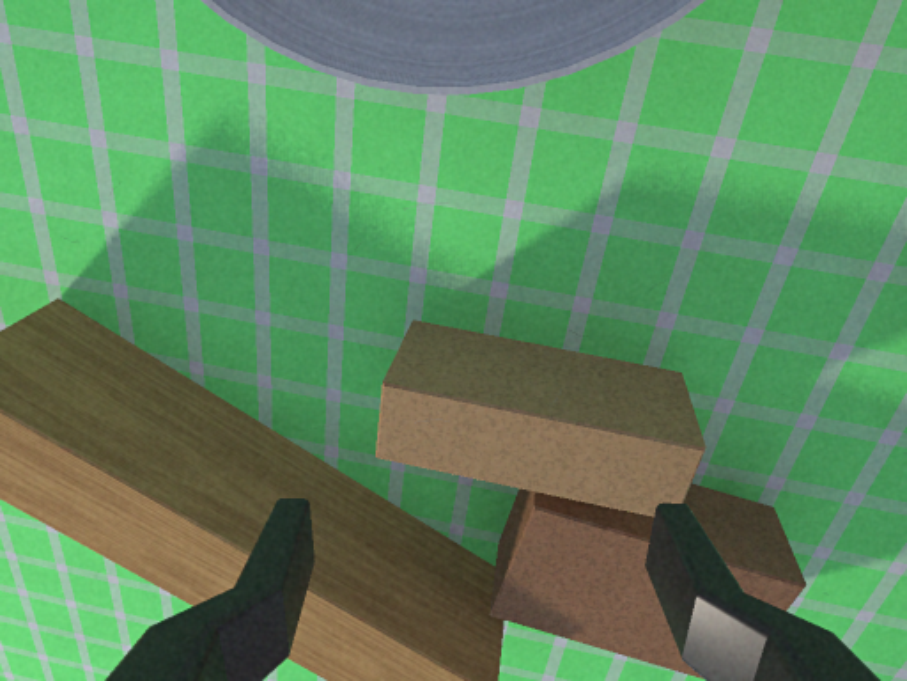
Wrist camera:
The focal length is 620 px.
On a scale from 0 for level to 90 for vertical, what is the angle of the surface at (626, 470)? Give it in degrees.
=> 0
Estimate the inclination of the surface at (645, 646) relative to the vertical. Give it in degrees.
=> 90
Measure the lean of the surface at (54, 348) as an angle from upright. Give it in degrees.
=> 0
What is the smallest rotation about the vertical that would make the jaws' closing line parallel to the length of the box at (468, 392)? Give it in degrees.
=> 6
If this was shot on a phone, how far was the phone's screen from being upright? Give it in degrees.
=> 61
